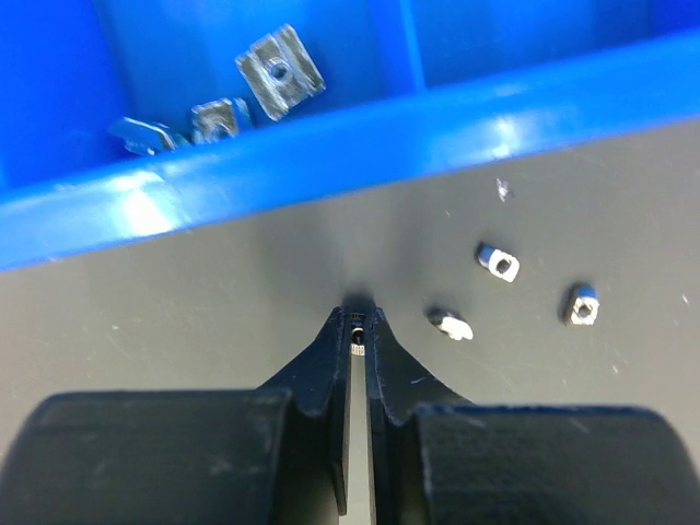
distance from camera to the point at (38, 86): 9.9 cm
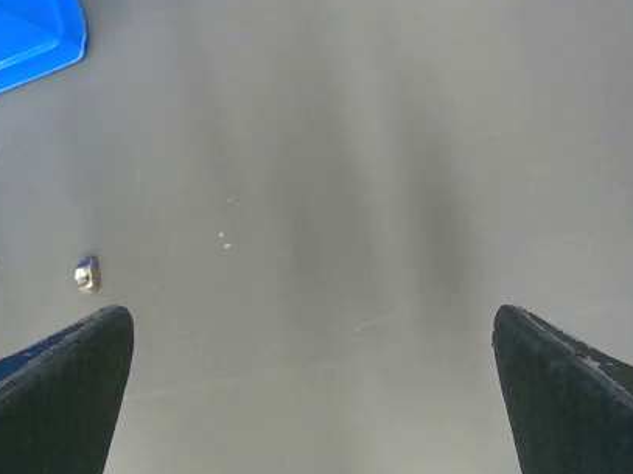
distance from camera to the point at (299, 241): 25.0 cm
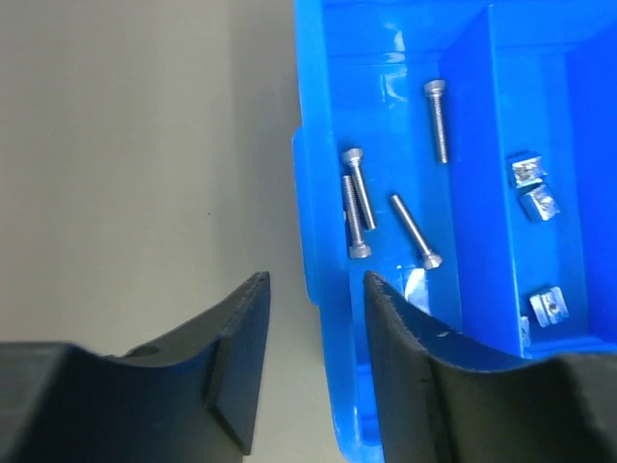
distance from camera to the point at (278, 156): 22.3 cm
